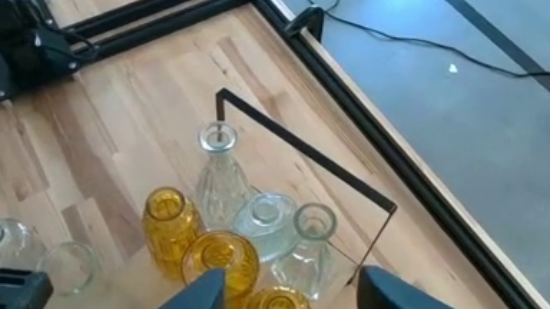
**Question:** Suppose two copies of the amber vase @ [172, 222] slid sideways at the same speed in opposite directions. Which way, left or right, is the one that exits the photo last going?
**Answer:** right

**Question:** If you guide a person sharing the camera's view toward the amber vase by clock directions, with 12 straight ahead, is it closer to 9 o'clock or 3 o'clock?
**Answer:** 9 o'clock

